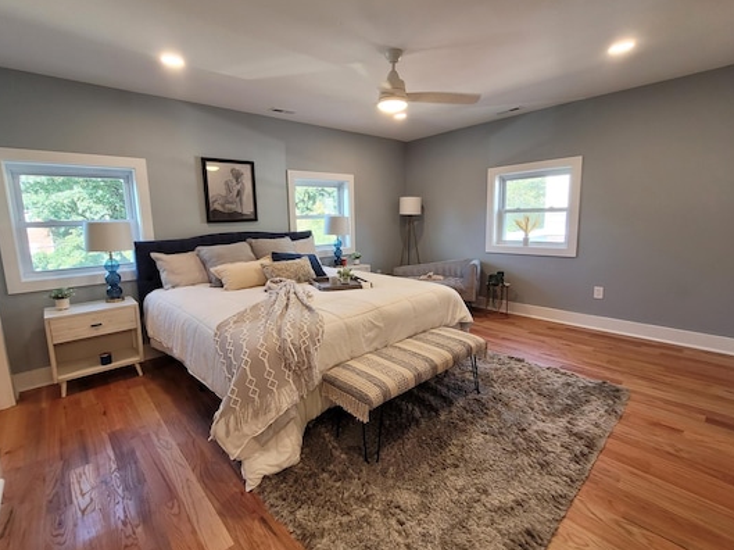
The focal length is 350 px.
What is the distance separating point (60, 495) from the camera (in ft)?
5.28

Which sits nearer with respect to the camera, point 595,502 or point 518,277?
point 595,502

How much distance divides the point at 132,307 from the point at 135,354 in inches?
18.5

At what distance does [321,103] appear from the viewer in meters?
3.48

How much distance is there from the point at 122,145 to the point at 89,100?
39 centimetres

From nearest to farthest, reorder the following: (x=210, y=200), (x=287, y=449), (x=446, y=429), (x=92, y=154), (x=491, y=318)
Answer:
(x=287, y=449) < (x=446, y=429) < (x=92, y=154) < (x=210, y=200) < (x=491, y=318)

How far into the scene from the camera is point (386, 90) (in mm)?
2332

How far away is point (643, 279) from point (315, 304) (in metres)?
3.36

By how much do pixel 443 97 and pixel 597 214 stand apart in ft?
7.74

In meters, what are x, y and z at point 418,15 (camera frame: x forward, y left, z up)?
(2.01, -0.28, 1.49)

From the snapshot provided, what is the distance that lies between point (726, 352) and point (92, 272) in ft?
18.5

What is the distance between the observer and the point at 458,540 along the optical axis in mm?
1444

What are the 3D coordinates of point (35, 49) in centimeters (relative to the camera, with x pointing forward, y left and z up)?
(211, 219, 149)

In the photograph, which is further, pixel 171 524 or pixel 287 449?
pixel 287 449

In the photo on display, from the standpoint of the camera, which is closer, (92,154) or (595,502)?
(595,502)

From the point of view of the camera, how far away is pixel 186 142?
326cm

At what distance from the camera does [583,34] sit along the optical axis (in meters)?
2.34

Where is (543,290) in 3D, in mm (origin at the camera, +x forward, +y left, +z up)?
(4358, -2083, -186)

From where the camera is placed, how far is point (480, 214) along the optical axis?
15.6 feet

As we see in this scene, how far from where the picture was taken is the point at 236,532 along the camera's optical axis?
1.46 metres

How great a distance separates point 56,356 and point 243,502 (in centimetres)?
229

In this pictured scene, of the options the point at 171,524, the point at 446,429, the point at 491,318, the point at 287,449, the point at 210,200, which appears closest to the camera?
the point at 171,524

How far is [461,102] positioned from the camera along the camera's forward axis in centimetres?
267
